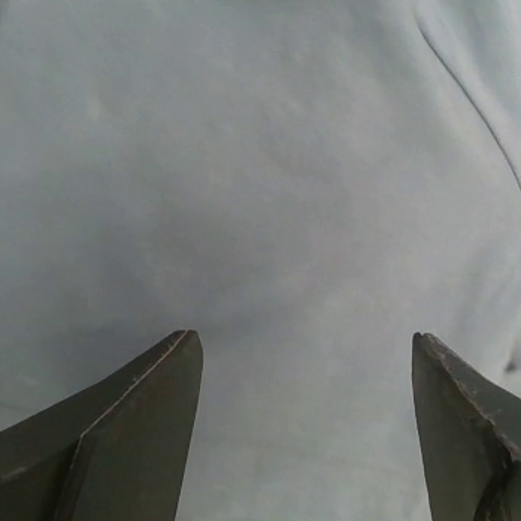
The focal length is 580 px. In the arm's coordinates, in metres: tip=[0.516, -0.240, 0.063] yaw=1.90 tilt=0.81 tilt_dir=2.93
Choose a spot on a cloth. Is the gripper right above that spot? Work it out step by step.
Cloth: pixel (305, 123)
Going straight down, the gripper lands at: (239, 300)
Offset right in the image: about 0.024 m
Offset up in the image: about 0.057 m
Image right, in the arm's axes = (cos(yaw), sin(yaw)) = (cos(1.90), sin(1.90)) = (-0.323, 0.946)
Image up, in the arm's axes = (-sin(yaw), cos(yaw)) = (-0.946, -0.323)
Move = offset right * image right + offset up * image up = 0.024 * (-0.323, 0.946) + 0.057 * (-0.946, -0.323) = (-0.062, 0.004) m
Target = tip + move = (0.516, -0.240) + (-0.062, 0.004) = (0.454, -0.236) m
Distance to move = sqrt((-0.062)^2 + 0.004^2) = 0.062 m
Lined up (within 0.02 m)? 0.062 >= 0.02, so no
